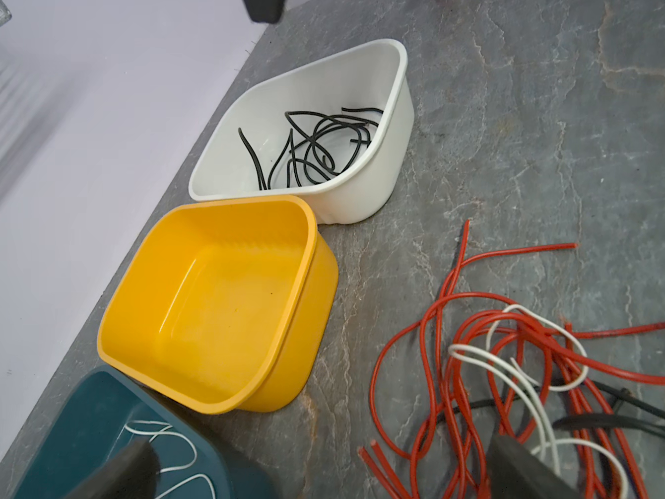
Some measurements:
would 10 centimetres of forward travel leave the gripper short of the yellow bin at pixel (x=221, y=302)
True or false?
true
would 40 centimetres of forward travel leave the gripper short of the dark teal rectangular plastic tub at pixel (x=108, y=401)
True or false?
false
would 50 centimetres of forward travel leave the gripper short of the white bin at pixel (x=360, y=77)
True or false?
false
For alignment with the yellow bin at pixel (x=221, y=302), is a rightward move of the end effector required? True or false?
false
Is the dark teal rectangular plastic tub at pixel (x=108, y=401) on the gripper's right or left side? Tell me briefly.
left
Which horizontal and vertical shift centers the end effector on the white bin at pixel (x=360, y=77) in centimetres? Tell me briefly.
Move 5.1 centimetres right and 9.7 centimetres up to align with the white bin at pixel (x=360, y=77).
